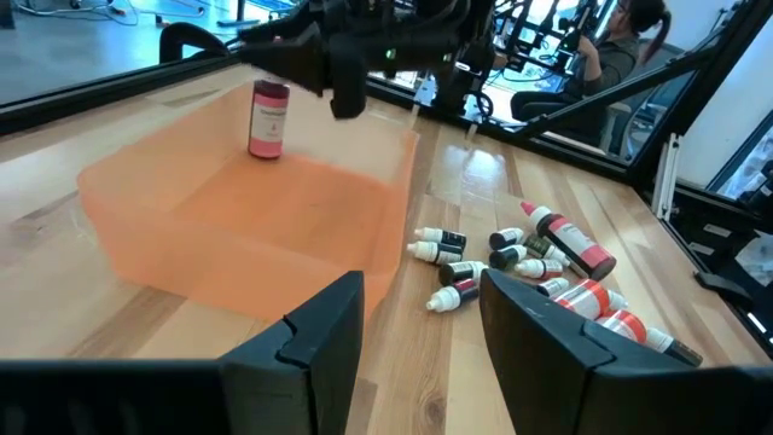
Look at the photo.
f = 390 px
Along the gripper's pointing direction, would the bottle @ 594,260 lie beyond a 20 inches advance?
nope
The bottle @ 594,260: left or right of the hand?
right
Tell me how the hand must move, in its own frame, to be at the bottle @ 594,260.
7.5 inches right, then 4.3 inches down, then 9.8 inches forward
